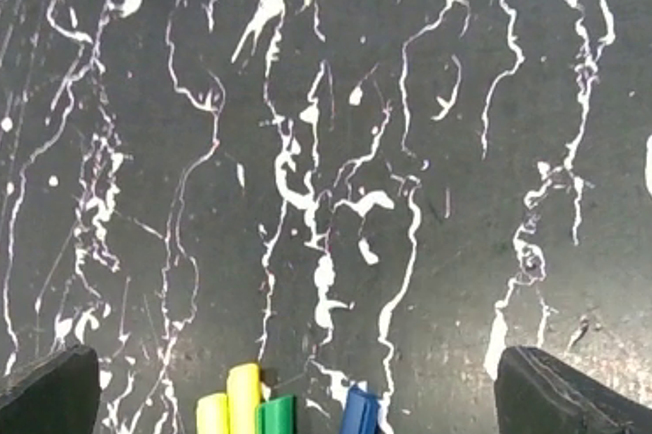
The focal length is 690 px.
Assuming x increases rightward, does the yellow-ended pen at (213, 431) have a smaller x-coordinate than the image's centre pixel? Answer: yes
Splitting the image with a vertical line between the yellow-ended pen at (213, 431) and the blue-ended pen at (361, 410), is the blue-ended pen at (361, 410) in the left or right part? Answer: right
